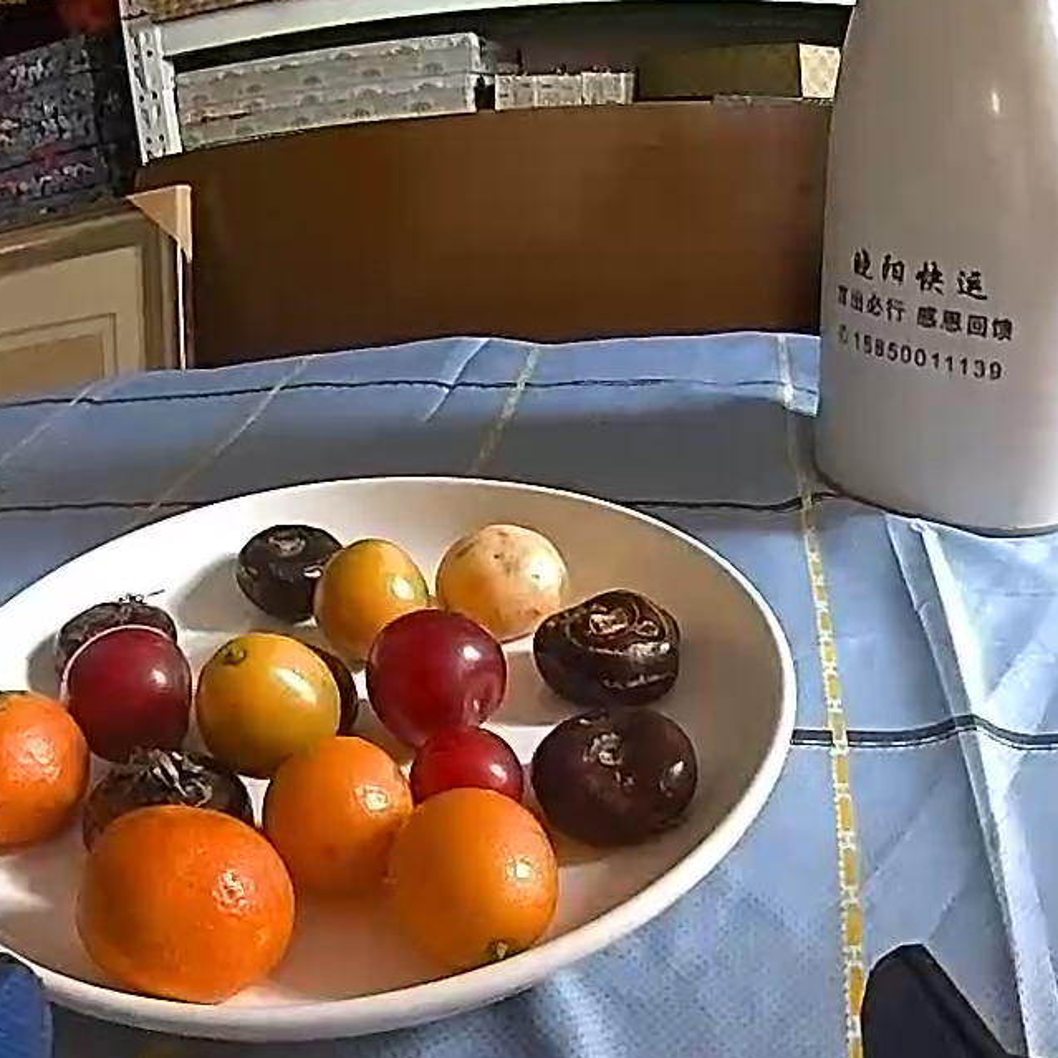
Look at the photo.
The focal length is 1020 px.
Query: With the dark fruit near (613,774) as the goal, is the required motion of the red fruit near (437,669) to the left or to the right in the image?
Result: right
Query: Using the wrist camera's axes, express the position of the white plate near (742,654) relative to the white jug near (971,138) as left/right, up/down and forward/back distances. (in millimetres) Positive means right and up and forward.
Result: [-122, -207, -43]
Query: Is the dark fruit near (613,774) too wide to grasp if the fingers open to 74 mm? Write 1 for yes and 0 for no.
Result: 0
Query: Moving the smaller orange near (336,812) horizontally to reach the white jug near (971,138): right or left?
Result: right
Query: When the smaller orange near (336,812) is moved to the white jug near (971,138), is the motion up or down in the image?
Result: up
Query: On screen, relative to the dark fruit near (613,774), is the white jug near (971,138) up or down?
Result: up
